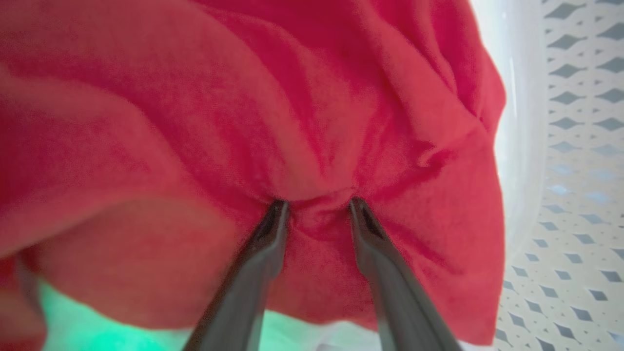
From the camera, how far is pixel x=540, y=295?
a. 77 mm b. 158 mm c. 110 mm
c.
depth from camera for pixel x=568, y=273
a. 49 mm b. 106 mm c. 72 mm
b.
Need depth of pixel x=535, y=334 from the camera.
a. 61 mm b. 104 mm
b.
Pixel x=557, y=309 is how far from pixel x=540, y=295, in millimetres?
8 mm.
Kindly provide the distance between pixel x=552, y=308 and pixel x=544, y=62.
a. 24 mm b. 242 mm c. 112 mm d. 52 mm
c.
